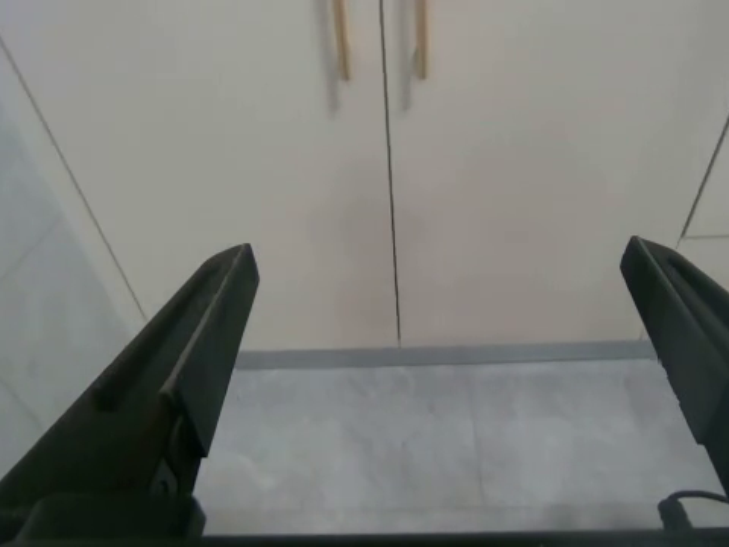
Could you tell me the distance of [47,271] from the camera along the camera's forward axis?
0.64 metres

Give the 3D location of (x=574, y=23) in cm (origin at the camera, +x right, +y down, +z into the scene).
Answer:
(21.4, -25.5, 48.9)

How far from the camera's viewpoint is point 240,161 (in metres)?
0.61

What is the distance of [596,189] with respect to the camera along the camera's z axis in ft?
2.00

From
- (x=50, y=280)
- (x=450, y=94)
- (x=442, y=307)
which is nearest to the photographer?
(x=450, y=94)

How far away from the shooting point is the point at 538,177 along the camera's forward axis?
0.60 meters

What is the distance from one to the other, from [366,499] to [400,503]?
0.05 metres

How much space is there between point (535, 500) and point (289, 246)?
50.8cm

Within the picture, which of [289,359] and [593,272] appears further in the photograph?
[289,359]

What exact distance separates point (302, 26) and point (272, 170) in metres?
0.17

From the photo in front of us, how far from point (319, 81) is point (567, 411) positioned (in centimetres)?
64.1

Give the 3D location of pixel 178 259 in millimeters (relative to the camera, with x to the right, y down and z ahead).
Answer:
(-259, -19, 711)

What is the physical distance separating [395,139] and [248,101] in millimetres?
170

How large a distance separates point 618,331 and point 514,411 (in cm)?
21.5

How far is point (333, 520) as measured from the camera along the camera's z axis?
705 mm

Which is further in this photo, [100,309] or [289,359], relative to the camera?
[289,359]

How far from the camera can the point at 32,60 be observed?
550 mm

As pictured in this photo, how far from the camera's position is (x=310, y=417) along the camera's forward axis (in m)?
0.84

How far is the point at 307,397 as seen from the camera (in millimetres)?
872

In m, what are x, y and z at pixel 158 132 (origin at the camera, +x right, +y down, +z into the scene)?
(-0.238, -0.162, 0.593)

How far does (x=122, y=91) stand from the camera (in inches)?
22.26

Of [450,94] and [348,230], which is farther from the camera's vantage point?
[348,230]

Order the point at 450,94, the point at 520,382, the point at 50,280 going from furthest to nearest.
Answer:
the point at 520,382
the point at 50,280
the point at 450,94
